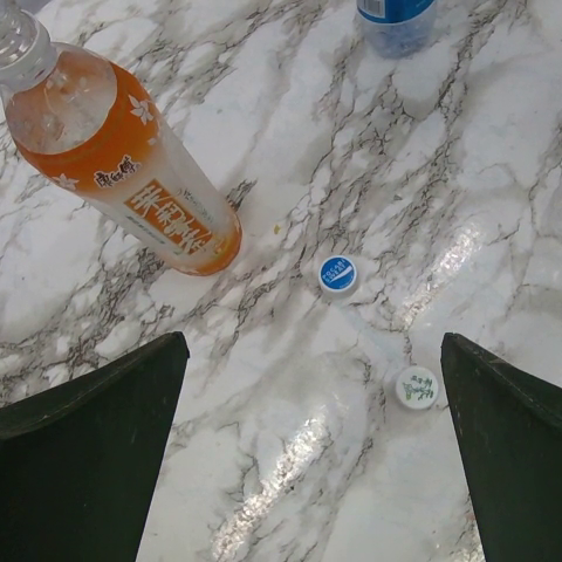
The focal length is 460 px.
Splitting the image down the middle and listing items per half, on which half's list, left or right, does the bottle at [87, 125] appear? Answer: left
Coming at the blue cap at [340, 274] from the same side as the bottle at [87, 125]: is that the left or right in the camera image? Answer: left
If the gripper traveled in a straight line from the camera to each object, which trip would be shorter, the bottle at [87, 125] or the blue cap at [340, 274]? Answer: the bottle
